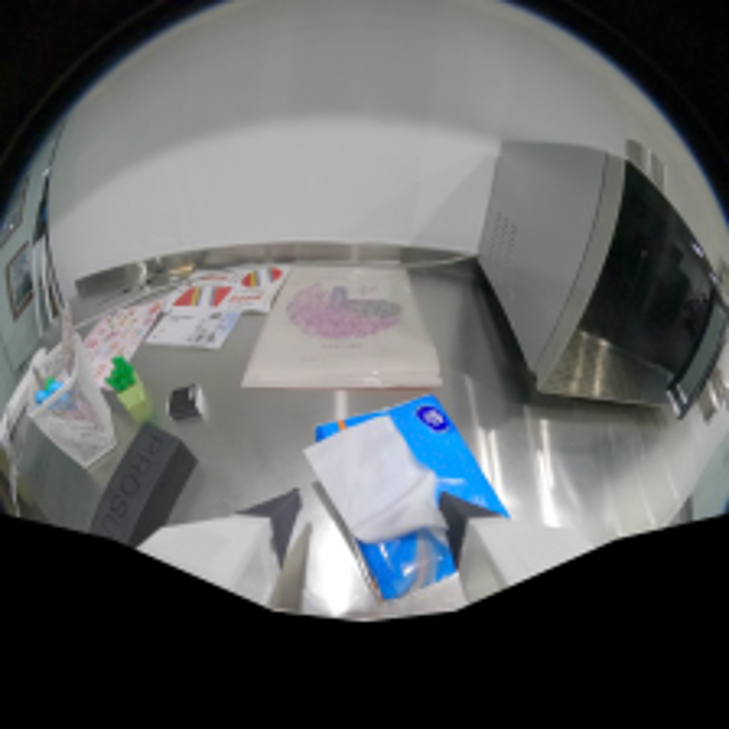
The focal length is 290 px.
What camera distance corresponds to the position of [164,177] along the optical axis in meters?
0.37

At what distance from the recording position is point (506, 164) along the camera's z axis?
0.34 m

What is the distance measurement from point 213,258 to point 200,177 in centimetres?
18.8

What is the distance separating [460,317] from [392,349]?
0.15 meters

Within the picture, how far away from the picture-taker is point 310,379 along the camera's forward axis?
301mm

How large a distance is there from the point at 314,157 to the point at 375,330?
0.34 metres

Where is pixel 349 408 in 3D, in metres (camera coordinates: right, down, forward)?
(-0.015, 0.042, 0.282)

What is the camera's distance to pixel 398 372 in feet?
1.03

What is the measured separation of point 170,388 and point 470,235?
569 mm

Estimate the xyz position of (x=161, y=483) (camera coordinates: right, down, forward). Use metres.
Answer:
(-0.167, 0.096, 0.173)

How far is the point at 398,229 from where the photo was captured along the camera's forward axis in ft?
1.64

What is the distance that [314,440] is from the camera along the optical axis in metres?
0.25

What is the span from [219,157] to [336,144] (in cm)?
22.8

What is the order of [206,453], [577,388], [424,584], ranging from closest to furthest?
[424,584]
[206,453]
[577,388]

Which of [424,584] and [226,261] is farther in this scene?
[226,261]

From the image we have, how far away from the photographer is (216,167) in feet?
1.26

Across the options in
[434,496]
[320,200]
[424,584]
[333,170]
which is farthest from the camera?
[320,200]

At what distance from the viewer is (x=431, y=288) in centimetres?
47.7

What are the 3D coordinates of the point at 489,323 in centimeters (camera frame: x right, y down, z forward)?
(19.5, -6.7, 41.1)

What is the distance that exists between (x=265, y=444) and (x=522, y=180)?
46.9 centimetres

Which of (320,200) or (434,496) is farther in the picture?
(320,200)

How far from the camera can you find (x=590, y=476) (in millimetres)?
218

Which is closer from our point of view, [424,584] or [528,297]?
[424,584]
